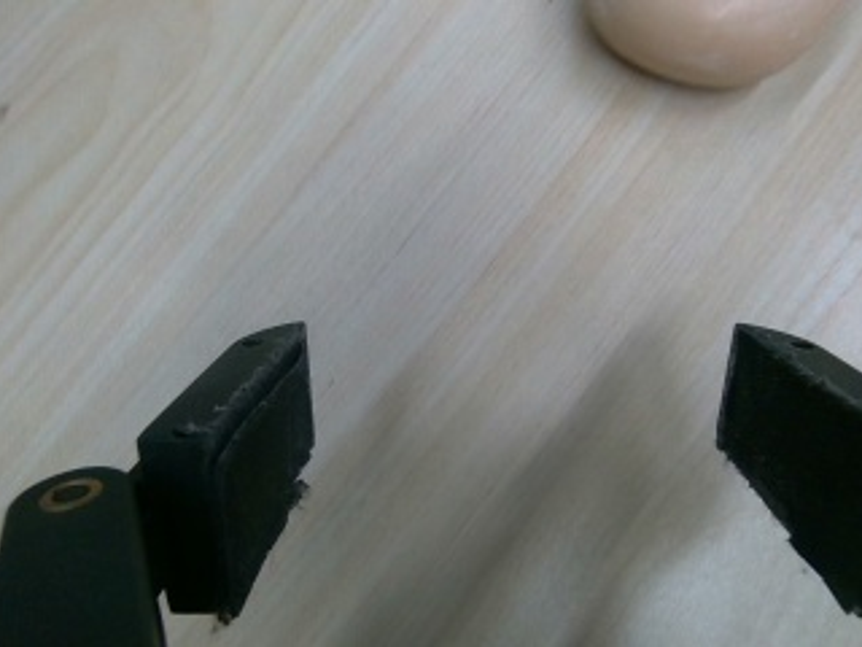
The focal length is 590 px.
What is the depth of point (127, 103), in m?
0.14
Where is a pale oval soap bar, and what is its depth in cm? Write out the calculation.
Position in the image: (715, 44)
Endpoints: (607, 43), (809, 43)
Apparent size = 809 − 607 = 202 px
True size ≈ 4.0 cm
Depth = focal length × true size / apparent size = 590 × 4.0 / 202 = 11.7 cm
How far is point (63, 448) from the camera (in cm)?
13.1
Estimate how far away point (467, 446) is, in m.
0.13
